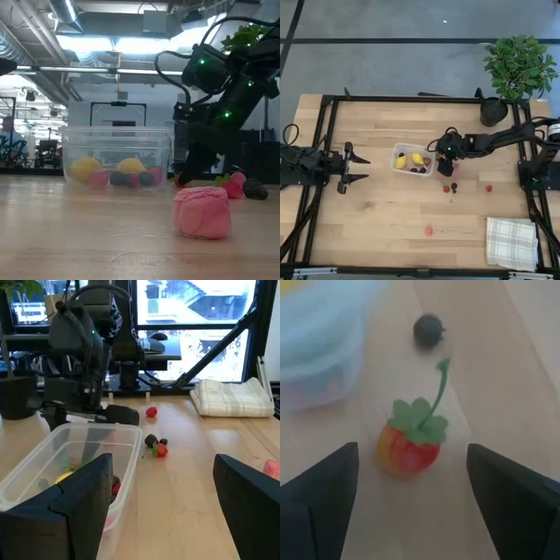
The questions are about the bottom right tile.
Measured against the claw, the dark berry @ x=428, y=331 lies right.
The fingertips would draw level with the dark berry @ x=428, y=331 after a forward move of 4.1 centimeters.
